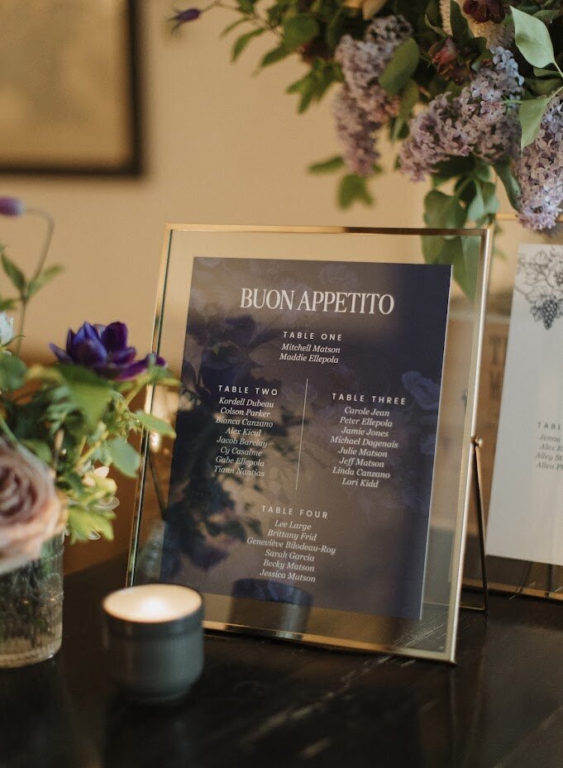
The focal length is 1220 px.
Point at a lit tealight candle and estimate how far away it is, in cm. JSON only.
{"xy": [155, 640], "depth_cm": 66.4}
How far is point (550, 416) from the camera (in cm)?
82.1
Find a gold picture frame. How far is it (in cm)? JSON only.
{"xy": [446, 452], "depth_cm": 74.8}
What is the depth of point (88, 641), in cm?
76.4
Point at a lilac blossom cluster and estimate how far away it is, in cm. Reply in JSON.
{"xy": [365, 90], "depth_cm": 83.2}
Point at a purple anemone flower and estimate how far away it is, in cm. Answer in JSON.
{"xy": [104, 351], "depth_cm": 68.5}
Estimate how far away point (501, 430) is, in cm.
83.5
